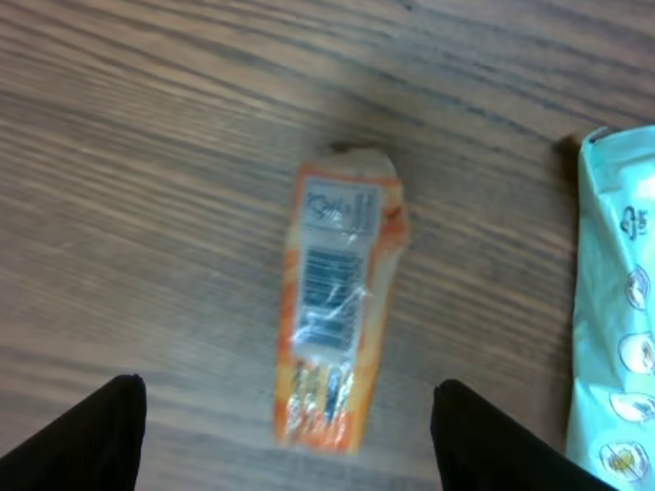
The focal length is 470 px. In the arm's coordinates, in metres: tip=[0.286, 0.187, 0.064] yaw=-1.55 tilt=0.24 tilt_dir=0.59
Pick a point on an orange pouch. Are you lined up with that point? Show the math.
Orange pouch: pixel (348, 234)
Where the gripper would land: (302, 355)
Gap right in the picture ≈ 0.010 m
Gap up in the picture ≈ 0.031 m
Picture right, in the arm's axes = (cos(yaw), sin(yaw)) = (cos(-1.55), sin(-1.55)) = (0.021, -1.000)
Picture up, in the arm's axes = (-sin(yaw), cos(yaw)) = (1.000, 0.021)
Move = gap right × picture right + gap up × picture up = 0.010 × (0.021, -1.000) + 0.031 × (1.000, 0.021) = (0.031, -0.009) m
Target = tip + move = (0.286, 0.187) + (0.031, -0.009) = (0.317, 0.178) m
Length of the move = √(0.031² + (-0.009)²) = 0.032 m
Lined up (within 0.02 m)? 0.032 ≥ 0.02, so no
